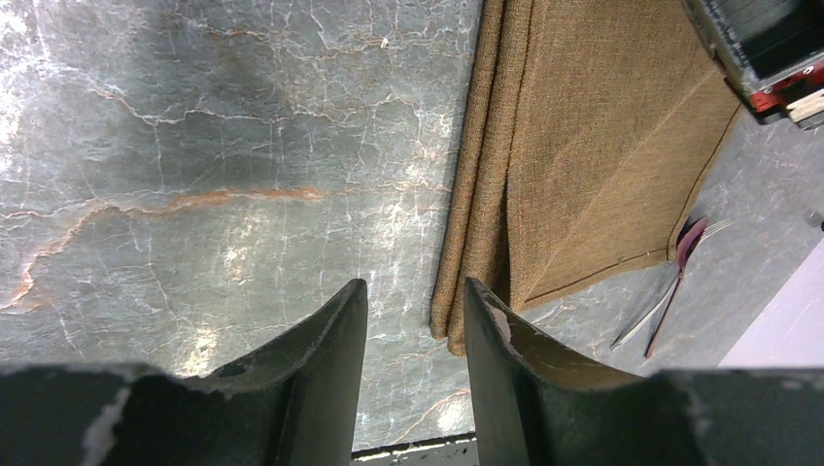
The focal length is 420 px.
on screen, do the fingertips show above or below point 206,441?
above
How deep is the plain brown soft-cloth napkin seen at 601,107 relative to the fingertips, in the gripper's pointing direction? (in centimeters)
11 cm
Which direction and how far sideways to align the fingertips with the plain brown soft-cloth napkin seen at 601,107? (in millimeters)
100 mm to the right
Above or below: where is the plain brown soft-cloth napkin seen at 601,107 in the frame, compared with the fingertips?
above
